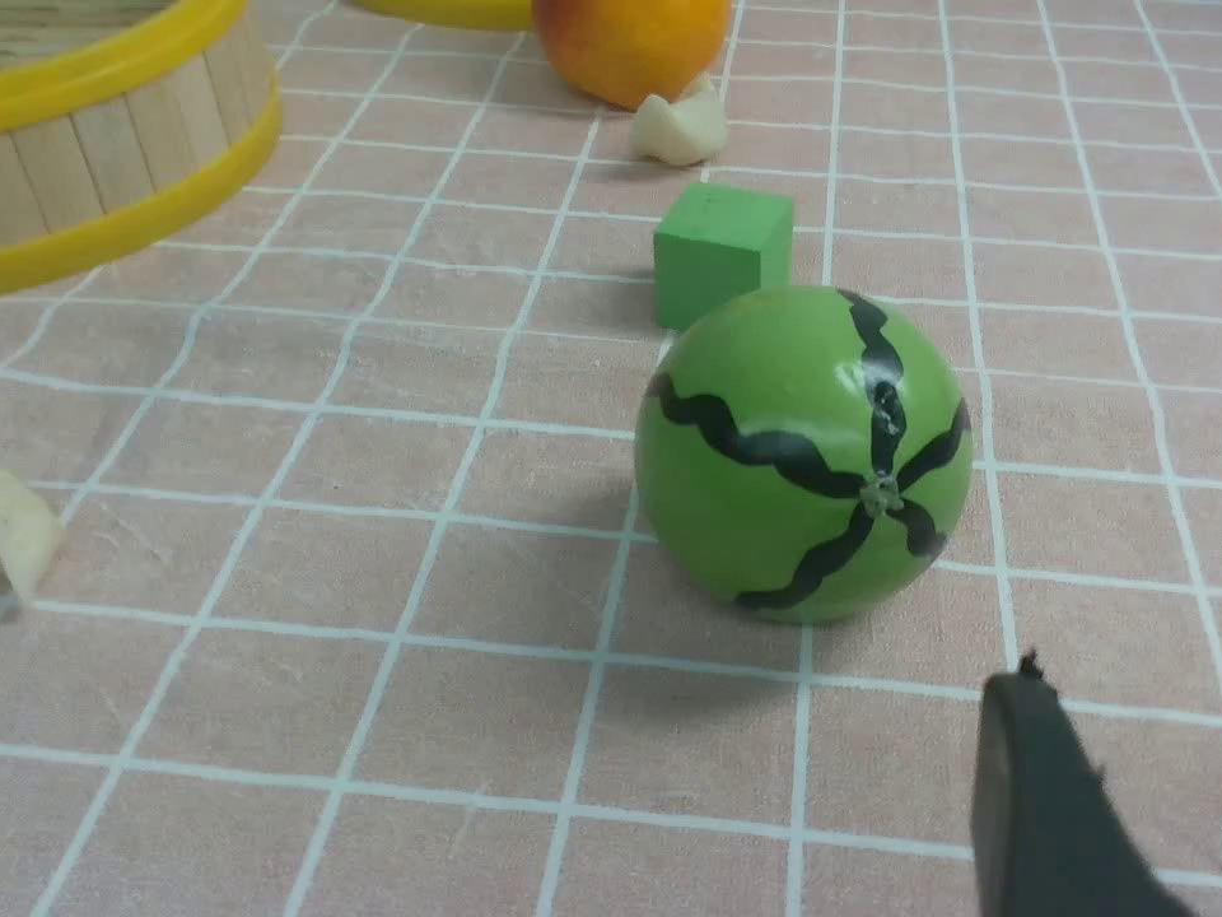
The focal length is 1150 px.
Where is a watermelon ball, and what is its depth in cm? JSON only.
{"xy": [803, 454], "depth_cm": 22.5}
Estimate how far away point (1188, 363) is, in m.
0.353
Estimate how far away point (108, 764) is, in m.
0.246
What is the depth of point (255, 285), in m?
0.378
